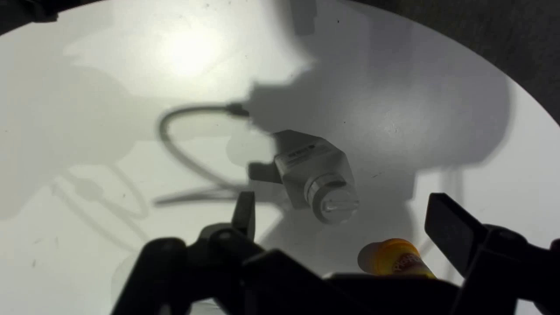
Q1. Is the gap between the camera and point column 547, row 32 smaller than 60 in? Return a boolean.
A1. true

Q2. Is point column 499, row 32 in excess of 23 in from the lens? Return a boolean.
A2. true

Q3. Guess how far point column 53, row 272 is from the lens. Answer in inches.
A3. 13.0 in or so.

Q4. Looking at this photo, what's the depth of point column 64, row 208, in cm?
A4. Somewhere near 31.3 cm.

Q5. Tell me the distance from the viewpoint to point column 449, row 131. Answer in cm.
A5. It's 33.0 cm away.

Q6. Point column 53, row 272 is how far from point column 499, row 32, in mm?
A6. Just about 1310 mm.

